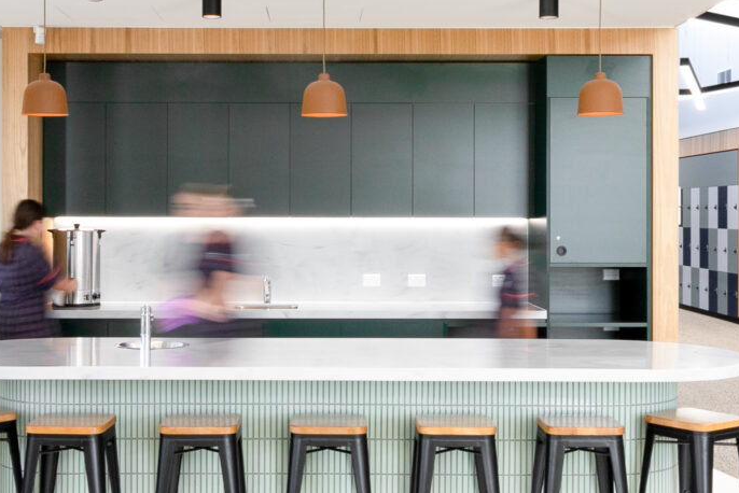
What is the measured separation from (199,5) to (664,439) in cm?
341

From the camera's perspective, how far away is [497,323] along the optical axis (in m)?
5.52

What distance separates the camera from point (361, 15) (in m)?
5.21

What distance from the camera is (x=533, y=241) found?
19.3ft

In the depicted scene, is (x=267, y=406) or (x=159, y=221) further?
(x=159, y=221)

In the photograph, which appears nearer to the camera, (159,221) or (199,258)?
(199,258)

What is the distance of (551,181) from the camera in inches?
220

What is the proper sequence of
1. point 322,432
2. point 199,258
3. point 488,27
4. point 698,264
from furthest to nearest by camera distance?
point 698,264
point 488,27
point 199,258
point 322,432

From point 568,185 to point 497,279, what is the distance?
900 mm

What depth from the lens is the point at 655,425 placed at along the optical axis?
139 inches

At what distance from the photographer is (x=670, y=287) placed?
18.4 ft

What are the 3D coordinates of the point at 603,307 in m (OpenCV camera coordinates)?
(1.62, 0.42, 5.98)

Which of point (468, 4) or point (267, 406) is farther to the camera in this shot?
point (468, 4)

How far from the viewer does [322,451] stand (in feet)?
11.9

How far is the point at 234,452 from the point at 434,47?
3.23 m

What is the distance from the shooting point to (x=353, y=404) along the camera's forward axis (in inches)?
143

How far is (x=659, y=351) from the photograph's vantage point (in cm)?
377

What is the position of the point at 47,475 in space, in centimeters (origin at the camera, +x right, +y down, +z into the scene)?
(-136, 97, 358)

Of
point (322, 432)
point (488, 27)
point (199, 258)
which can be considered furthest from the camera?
point (488, 27)

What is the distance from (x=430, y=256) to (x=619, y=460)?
296cm

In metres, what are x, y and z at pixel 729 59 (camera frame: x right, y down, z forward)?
(4.47, -2.32, 10.82)

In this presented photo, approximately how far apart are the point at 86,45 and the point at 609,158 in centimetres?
346

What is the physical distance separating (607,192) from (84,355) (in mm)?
3538
